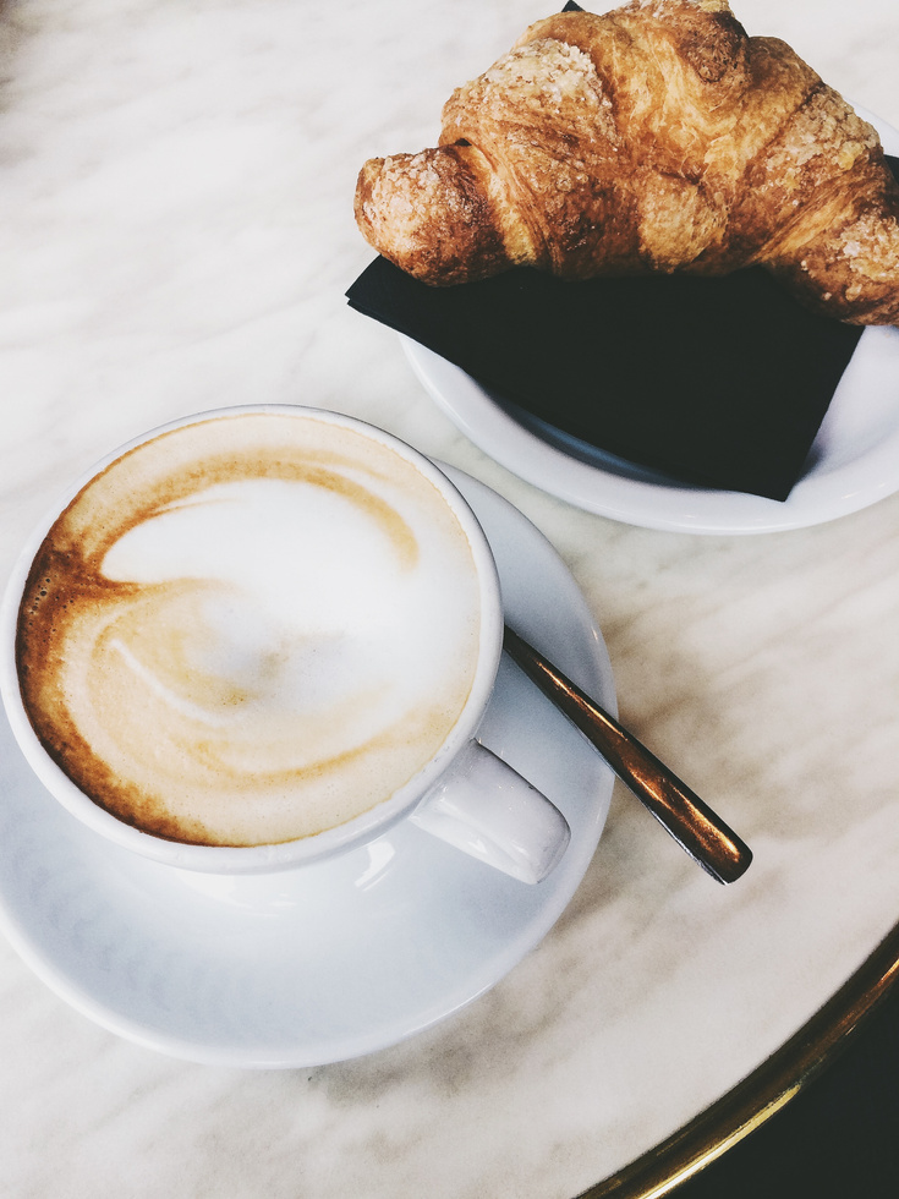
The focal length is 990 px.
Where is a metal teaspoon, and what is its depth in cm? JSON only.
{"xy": [640, 770], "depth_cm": 21.5}
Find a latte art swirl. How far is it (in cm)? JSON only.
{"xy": [248, 629], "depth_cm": 20.4}
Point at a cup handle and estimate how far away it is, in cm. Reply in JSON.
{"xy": [494, 816], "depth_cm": 18.6}
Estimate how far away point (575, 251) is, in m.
0.27
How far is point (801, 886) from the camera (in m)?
0.23
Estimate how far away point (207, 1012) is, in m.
0.20
